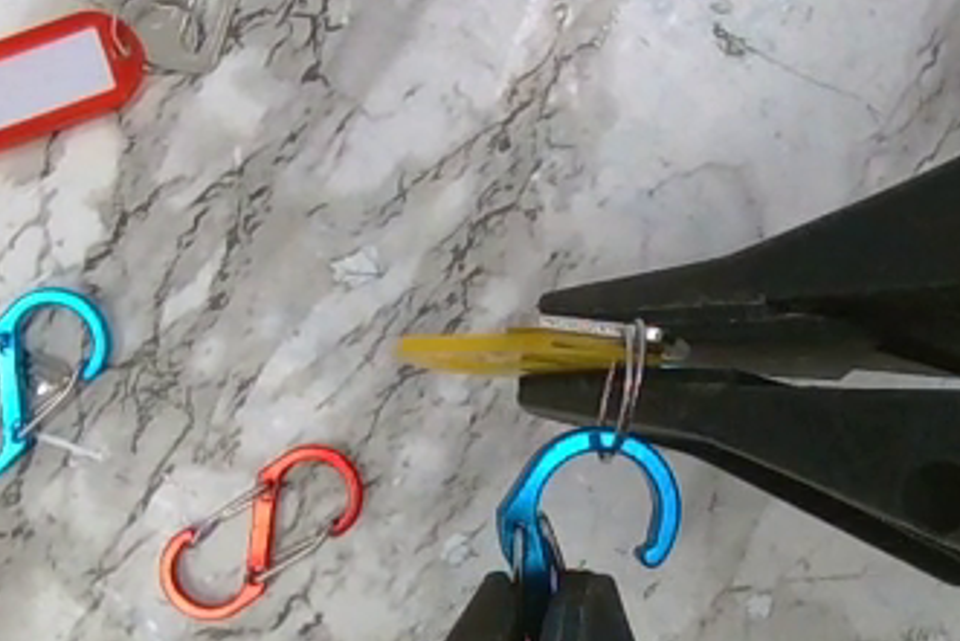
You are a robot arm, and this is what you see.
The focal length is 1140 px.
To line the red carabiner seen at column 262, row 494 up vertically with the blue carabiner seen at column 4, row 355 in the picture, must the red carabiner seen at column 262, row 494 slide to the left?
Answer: yes
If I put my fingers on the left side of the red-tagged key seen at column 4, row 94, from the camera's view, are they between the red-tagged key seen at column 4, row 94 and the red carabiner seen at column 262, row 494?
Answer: no
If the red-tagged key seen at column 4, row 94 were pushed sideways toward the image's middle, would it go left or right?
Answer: right
